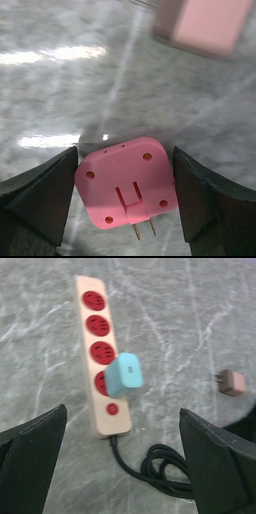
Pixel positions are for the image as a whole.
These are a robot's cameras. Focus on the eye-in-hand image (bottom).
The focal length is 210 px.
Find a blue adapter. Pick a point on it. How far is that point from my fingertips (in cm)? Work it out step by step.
Where the fingertips would meet: pixel (122, 412), depth ~ 14.9 cm
Blue adapter: pixel (124, 375), depth ~ 23.4 cm
Ahead = object depth - fingertip depth = 23.4 - 14.9 = 8.5 cm
Right of the fingertips ~ -0.1 cm
Down from the fingertips ~ -3.1 cm
Total distance = sqrt(ahead**2 + right**2 + down**2) = sqrt(8.5**2 + (-0.1)**2 + (-3.1)**2) = 9.0 cm
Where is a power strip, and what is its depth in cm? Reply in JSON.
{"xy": [99, 351], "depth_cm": 28.5}
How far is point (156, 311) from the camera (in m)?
0.407
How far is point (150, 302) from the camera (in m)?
0.408
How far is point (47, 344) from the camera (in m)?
0.290
